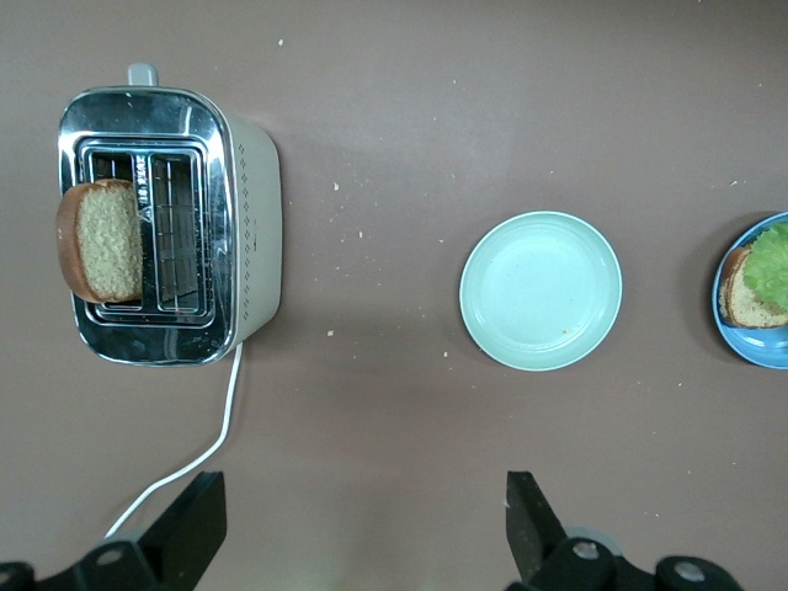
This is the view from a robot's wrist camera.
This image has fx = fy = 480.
Which side of the toaster is its near side to the gripper, right or left, as the camera sees it?
Answer:
Right
If the two vertical halves of the frame changed places, would the toaster be found to the left of the centre line?
Answer:
No
